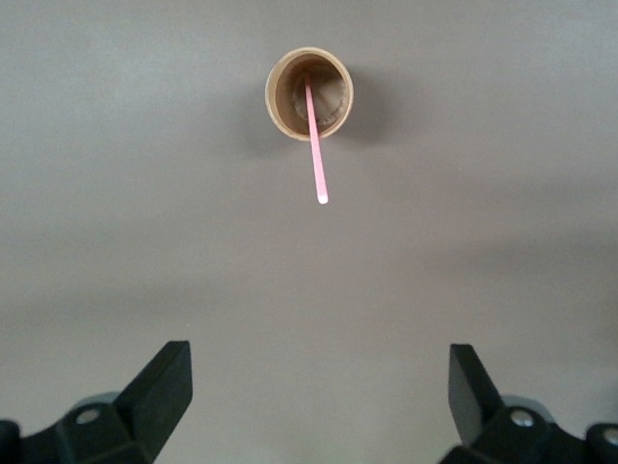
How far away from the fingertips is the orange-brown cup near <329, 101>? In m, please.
About 0.388 m.
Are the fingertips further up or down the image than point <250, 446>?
The fingertips are further up in the image.
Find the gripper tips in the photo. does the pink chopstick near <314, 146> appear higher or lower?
The pink chopstick near <314, 146> is higher in the photo.
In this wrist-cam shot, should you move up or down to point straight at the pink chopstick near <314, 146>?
Up, in the camera frame.
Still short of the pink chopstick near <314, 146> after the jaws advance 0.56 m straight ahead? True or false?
False.
